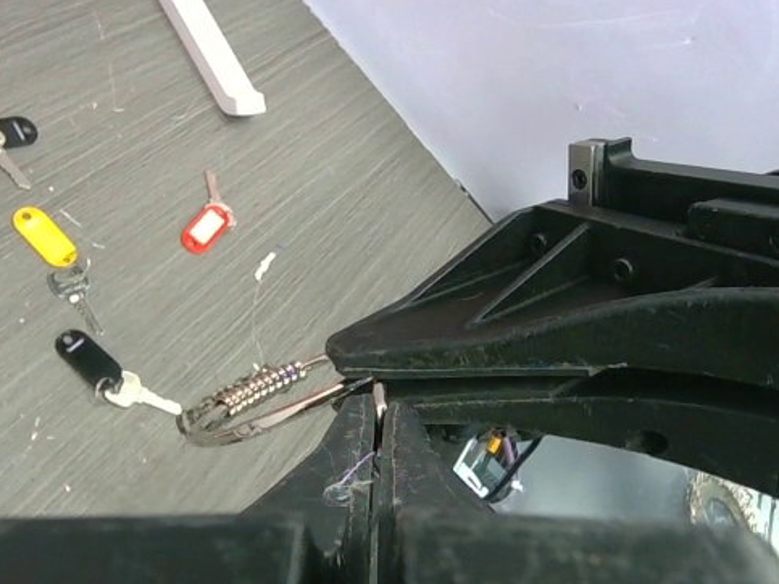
Seen from the camera, does reaching the black-tagged key near [89, 362] from its left put the hand between the red-tagged key near [215, 218] and the black-tagged key near [89, 362]? Answer: No
If the red-tagged key near [215, 218] and the black-tagged key near [89, 362] were accidentally swapped, on which side of the black-tagged key near [89, 362] would the red-tagged key near [215, 218] then be, right or left? Answer: Left
